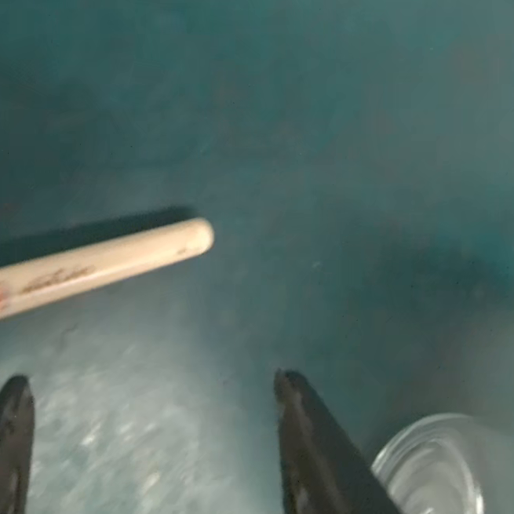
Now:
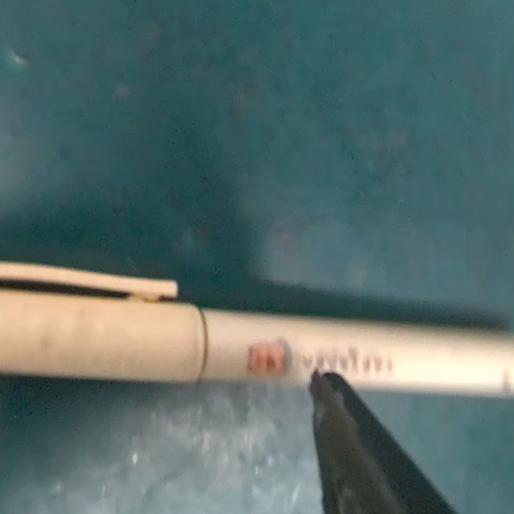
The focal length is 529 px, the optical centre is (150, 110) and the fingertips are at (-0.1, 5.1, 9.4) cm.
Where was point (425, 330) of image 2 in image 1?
[121, 237]
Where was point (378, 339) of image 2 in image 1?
[80, 255]
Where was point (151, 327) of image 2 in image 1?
out of view
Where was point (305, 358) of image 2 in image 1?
[21, 289]
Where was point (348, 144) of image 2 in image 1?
[44, 130]
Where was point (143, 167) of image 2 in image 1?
out of view
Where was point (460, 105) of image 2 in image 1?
[125, 85]
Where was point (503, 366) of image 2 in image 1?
[179, 241]
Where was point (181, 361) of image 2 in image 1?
out of view
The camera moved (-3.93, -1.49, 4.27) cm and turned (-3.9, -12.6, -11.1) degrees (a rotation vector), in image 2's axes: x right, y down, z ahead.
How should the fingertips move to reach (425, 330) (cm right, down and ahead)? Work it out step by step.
Match in image 1: (121, 237)
Lens distortion: small
Without the rotation = (121, 237) rotated by (3.9, 12.6, 11.1) degrees = (217, 204)
Disparity in x = 217 - 425 = -208 px
Pixels from centre = 217 - 150 = 67 px
Depth = (focal length · move right - pixels from centre · move ahead) / disparity = (529 · (-3.93) - 67 · 4.27) / (-208) = (-2078.97 - 286.09) / (-208) = -2365.06 / (-208) = 11.4 cm
Right of the camera ≈ 5.9 cm
Down from the camera ≈ 4.5 cm
Offset = (right, down, depth) - fingertips = (5.9, 4.5, 11.4) - (-0.1, 5.1, 9.4) = (6.0, -0.6, 2.0) cm
If I closed now, would that point be between the fingertips? no
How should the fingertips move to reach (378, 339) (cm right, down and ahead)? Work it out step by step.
Match in image 1: (80, 255)
Lens distortion: small
Without the rotation = (80, 255) rotated by (3.9, 12.6, 11.1) degrees = (174, 211)
Disparity in x = 174 - 378 = -204 px
Pixels from centre = 174 - 150 = 24 px
Depth = (focal length · move right - pixels from centre · move ahead) / disparity = (529 · (-3.93) - 24 · 4.27) / (-204) = (-2078.97 - 102.48) / (-204) = -2181.45 / (-204) = 10.7 cm
Right of the camera ≈ 4.6 cm
Down from the camera ≈ 4.4 cm
Offset = (right, down, depth) - fingertips = (4.6, 4.4, 10.7) - (-0.1, 5.1, 9.4) = (4.7, -0.7, 1.3) cm
If I closed now, would that point be between the fingertips? maybe
